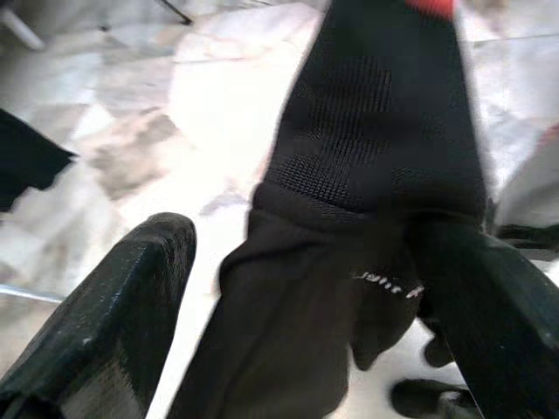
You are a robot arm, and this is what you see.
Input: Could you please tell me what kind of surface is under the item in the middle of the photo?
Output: A pale, marble-patterned surface
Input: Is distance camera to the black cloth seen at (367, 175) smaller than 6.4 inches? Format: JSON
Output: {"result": true}
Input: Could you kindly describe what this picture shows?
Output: A close-up view from a gripper with dark fingers shows a black, partly ribbed fabric item over a light marble-patterned surface, with a few blurry objects around the edges.
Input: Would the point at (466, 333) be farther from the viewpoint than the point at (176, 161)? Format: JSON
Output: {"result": false}
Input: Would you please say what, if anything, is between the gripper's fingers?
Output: A piece of black fabric with a ribbed knit section is between the fingers.
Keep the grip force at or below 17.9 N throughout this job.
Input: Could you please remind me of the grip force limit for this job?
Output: 17.9 N
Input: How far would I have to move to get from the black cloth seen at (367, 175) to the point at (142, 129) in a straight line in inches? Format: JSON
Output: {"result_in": 46.6}
